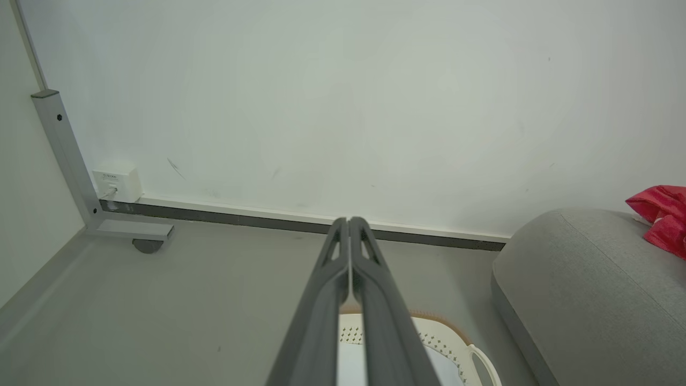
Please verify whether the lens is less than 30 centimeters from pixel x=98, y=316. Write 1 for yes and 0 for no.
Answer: 0
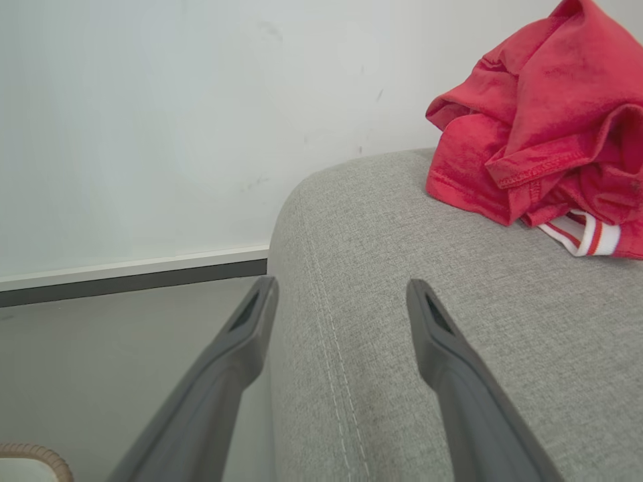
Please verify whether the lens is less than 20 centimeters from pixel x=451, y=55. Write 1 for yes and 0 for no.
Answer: 0
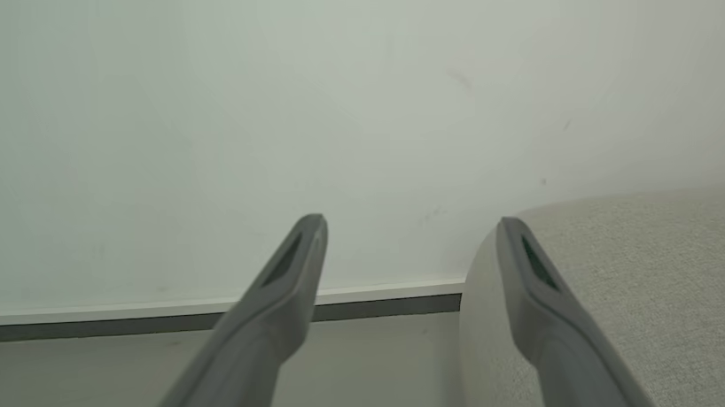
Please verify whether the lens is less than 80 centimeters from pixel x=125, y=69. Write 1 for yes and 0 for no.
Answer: 1
